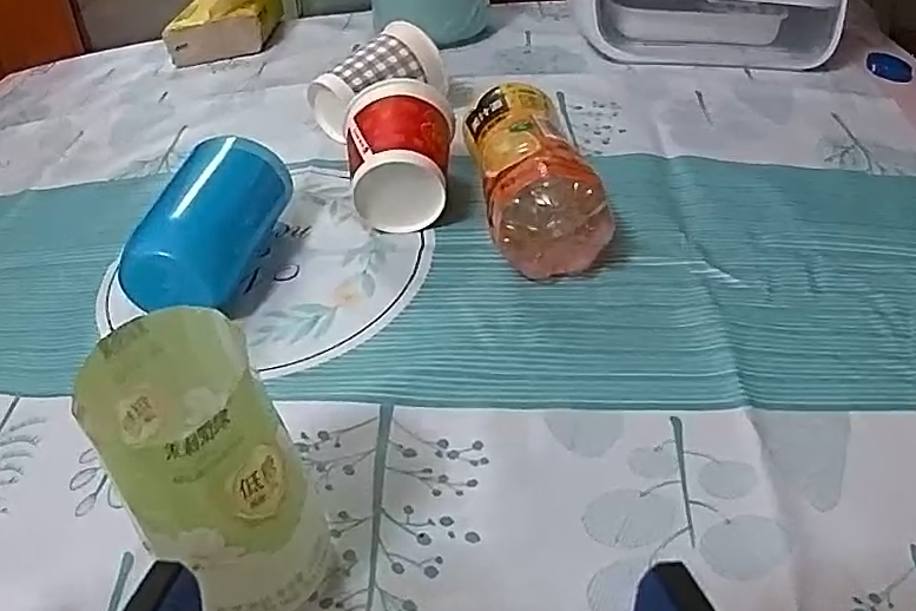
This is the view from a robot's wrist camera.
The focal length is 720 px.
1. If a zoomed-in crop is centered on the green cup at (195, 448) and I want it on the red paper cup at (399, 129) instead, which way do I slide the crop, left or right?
right
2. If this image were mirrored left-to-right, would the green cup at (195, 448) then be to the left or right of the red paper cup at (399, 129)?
right
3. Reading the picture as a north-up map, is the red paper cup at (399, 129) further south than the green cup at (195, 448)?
no
